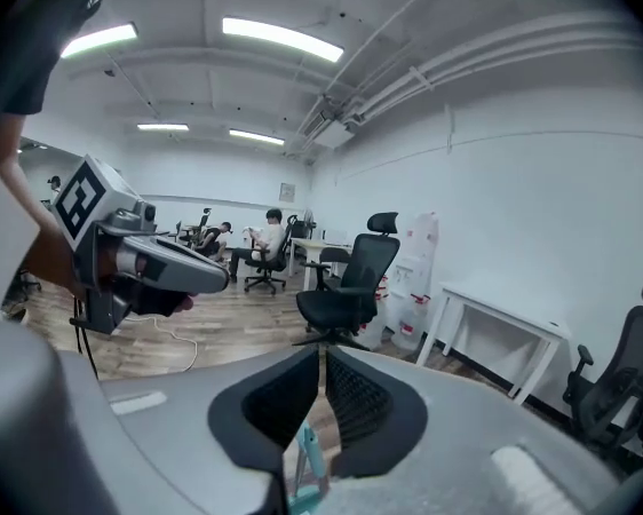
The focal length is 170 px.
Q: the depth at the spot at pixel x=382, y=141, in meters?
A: 2.314 meters
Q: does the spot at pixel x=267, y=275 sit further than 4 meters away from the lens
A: nope
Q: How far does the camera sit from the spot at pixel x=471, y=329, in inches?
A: 45.5 inches
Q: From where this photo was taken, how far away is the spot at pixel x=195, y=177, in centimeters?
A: 382.5 centimeters
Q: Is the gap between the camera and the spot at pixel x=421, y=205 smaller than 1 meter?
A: nope
